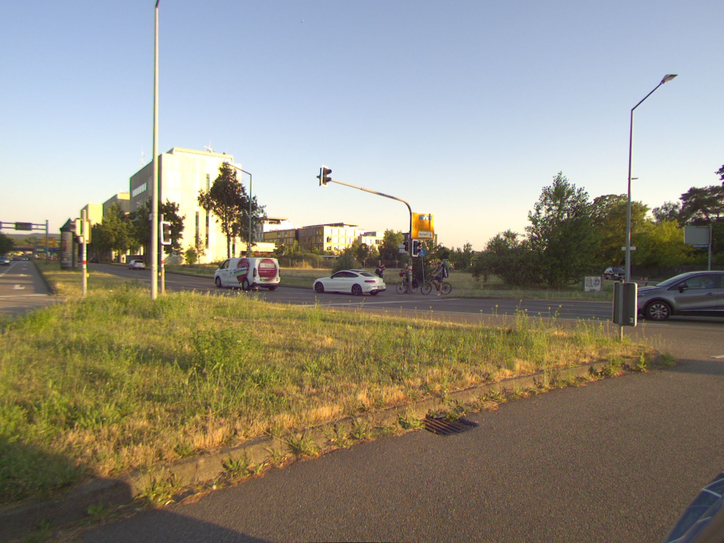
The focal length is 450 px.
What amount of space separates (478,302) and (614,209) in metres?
70.4

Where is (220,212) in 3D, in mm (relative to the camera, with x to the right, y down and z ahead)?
(-14560, -5832, 45822)

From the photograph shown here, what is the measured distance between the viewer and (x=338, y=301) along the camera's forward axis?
19021 millimetres

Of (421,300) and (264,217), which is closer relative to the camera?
(421,300)

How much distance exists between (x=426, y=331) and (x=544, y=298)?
15623mm

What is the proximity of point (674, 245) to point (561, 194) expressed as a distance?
1860 inches

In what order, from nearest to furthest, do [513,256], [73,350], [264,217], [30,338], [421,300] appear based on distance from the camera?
[73,350] < [30,338] < [421,300] < [513,256] < [264,217]

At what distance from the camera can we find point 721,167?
57660 millimetres

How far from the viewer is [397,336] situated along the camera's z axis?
774cm

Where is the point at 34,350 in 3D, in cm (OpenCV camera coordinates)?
(-457, 105, 621)

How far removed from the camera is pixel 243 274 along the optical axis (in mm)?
26520

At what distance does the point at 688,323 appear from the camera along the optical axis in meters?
12.6

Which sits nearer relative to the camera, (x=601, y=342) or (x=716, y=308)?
(x=601, y=342)

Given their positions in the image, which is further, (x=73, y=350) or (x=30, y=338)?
(x=30, y=338)

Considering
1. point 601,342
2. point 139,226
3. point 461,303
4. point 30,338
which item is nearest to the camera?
point 30,338

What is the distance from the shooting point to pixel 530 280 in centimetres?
3218

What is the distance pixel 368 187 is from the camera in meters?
24.0

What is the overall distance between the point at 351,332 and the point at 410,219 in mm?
18561

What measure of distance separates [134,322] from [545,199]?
29.1 m

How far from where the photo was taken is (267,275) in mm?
25937

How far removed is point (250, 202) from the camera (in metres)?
44.4

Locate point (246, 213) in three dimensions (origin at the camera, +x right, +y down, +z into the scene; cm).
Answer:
(-1174, -568, 4557)

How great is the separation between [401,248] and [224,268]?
11.1m
